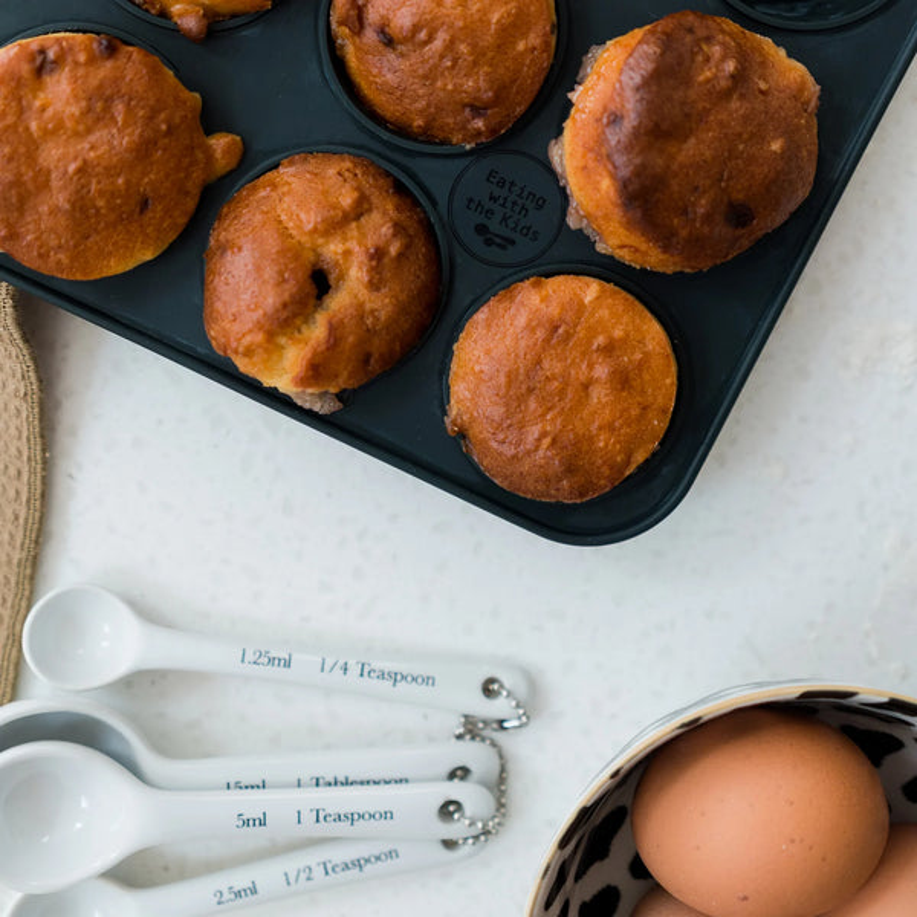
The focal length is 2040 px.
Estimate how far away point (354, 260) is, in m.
0.531
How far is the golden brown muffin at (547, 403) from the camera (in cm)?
53.5
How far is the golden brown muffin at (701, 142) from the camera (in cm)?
51.5
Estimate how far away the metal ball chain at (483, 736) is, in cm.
57.8
